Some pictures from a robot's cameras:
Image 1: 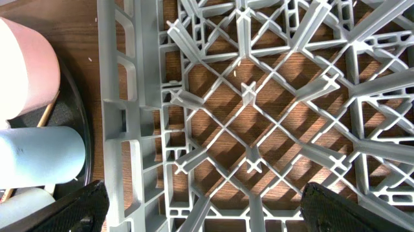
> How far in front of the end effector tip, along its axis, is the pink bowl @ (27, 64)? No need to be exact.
15 centimetres
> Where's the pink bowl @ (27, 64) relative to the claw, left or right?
left
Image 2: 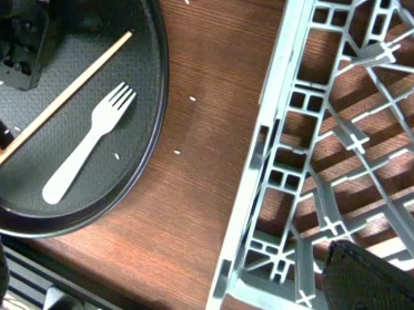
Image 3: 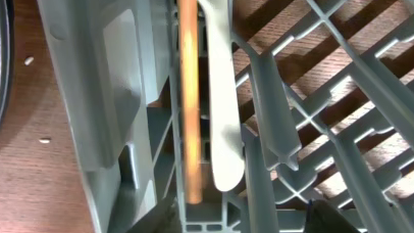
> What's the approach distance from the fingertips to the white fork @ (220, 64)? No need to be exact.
8 centimetres
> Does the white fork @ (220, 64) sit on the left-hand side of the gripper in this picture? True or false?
true
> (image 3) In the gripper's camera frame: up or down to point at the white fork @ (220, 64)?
up
